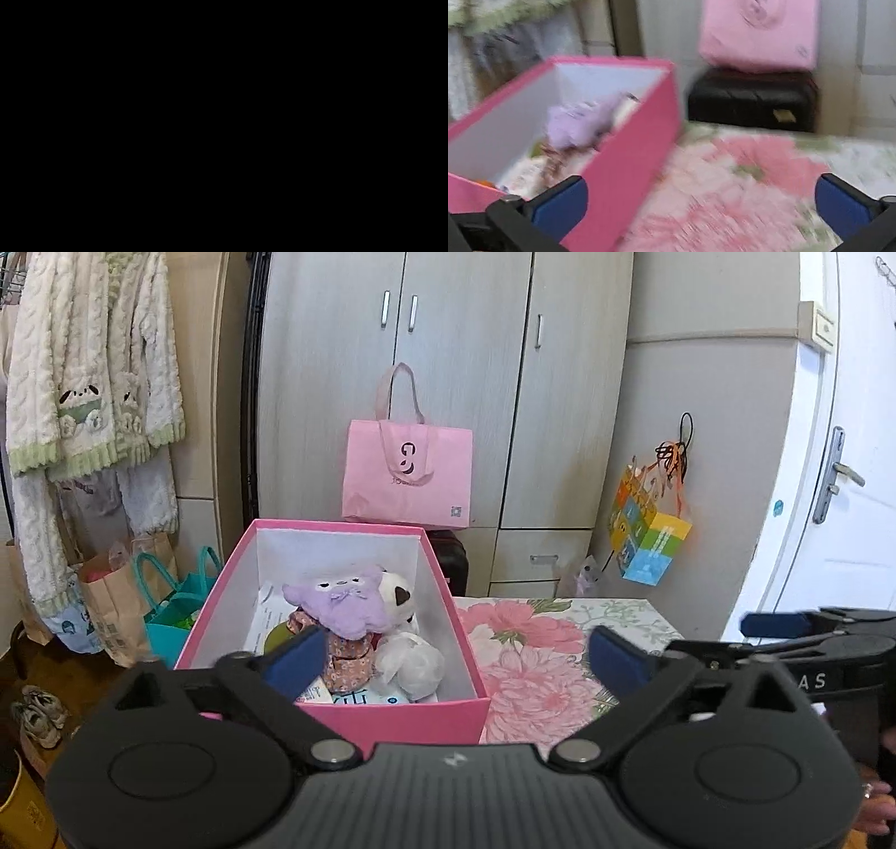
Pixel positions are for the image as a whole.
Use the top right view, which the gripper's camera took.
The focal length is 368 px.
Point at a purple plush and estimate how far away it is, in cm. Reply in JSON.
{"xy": [583, 122], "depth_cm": 38.5}
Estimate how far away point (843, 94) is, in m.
1.101
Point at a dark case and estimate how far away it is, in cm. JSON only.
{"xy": [754, 99], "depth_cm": 93.8}
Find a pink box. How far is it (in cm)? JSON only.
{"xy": [626, 156], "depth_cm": 35.4}
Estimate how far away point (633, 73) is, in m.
0.497
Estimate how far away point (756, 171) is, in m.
0.436
